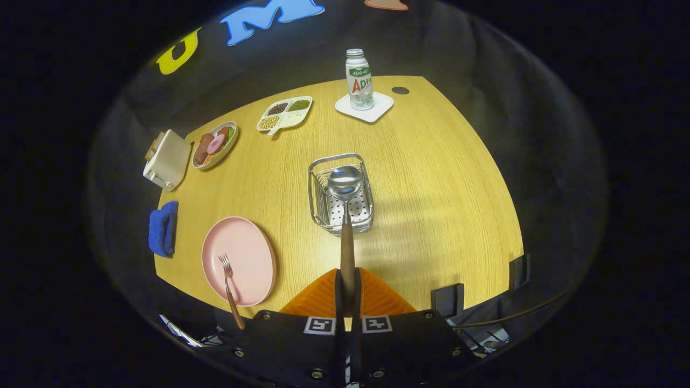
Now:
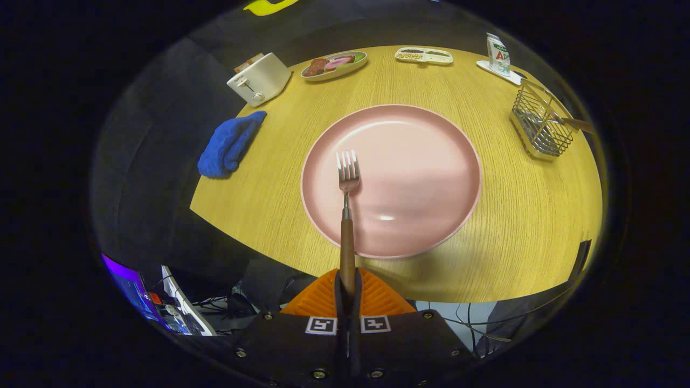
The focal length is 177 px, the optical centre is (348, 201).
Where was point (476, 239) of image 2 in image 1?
[287, 296]
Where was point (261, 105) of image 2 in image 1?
[174, 190]
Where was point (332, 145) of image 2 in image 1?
[210, 243]
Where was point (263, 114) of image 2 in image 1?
[176, 204]
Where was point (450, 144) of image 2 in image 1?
[263, 238]
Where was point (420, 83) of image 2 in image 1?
[260, 168]
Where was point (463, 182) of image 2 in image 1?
[270, 265]
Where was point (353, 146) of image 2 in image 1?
[220, 242]
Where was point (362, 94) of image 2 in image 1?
[224, 188]
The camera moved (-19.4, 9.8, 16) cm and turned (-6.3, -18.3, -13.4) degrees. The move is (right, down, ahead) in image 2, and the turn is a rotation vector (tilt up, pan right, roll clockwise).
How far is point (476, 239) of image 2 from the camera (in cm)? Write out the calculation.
In image 1: (287, 296)
Lens distortion: too large to triangulate
Depth ≈ 14.7 cm
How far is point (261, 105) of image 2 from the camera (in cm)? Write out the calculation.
In image 1: (174, 190)
Lens distortion: too large to triangulate
Depth ≈ 42.2 cm
